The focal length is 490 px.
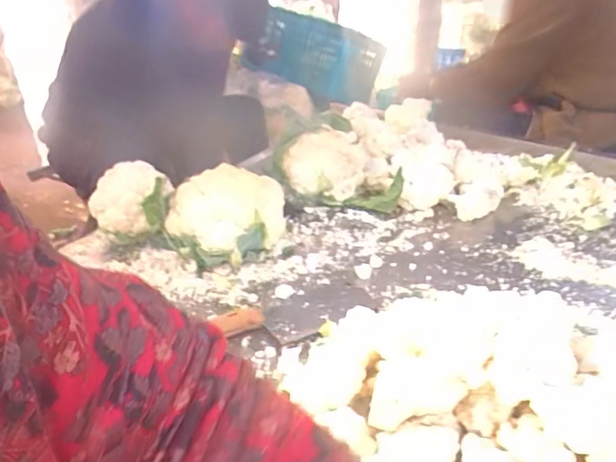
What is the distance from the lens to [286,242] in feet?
2.960

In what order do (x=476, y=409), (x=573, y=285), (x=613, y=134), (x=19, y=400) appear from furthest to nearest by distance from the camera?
(x=613, y=134) > (x=573, y=285) > (x=476, y=409) > (x=19, y=400)

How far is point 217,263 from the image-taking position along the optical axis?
2.622 feet

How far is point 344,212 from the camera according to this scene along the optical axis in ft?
3.371

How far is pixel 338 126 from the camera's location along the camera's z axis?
1.045m

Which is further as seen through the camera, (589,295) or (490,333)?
(589,295)

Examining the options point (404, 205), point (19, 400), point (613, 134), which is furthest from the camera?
point (613, 134)

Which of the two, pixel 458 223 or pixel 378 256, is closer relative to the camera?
pixel 378 256

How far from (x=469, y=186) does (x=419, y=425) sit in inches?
25.68

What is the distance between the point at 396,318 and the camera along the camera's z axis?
0.698m

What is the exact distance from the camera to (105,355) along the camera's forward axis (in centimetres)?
25.8

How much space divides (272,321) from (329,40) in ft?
3.957

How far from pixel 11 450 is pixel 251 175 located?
0.659 meters

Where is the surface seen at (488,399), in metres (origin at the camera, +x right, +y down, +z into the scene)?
(0.190, 0.178, 0.521)

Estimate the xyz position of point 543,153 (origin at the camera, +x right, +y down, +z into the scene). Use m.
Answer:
(0.598, -0.196, 1.254)

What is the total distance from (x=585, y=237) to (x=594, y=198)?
16.3 cm

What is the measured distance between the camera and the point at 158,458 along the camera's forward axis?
1.020 ft

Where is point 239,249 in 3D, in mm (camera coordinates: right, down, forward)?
(-107, 29, 778)

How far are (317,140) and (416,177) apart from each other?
22.5 cm

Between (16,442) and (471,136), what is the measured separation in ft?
4.116

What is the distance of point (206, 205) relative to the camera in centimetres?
81.5

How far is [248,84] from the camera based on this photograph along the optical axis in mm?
1928

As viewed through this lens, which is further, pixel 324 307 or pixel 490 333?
pixel 324 307
